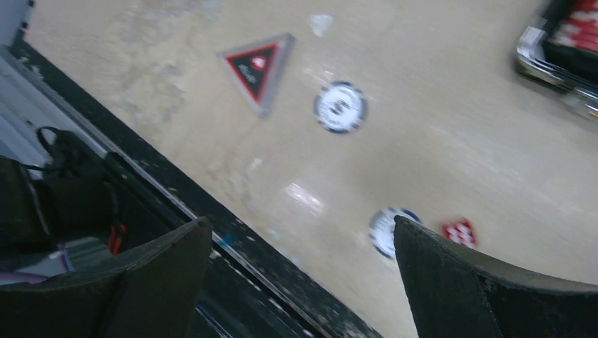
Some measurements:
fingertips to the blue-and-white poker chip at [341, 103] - 5 inches.
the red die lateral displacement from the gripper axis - 4 inches right.
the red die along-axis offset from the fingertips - 1 inch.
